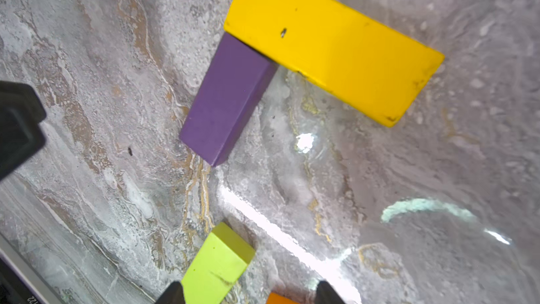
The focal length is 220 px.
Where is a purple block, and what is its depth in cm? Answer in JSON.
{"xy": [228, 96], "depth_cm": 11.7}
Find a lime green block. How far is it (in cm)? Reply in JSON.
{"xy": [217, 273], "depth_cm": 14.3}
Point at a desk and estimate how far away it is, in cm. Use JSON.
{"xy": [444, 248], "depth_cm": 10.8}
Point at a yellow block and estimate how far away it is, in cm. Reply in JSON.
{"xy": [330, 48], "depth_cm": 9.6}
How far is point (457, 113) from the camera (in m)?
0.097
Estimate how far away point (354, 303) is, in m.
0.130
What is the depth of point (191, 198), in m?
0.157
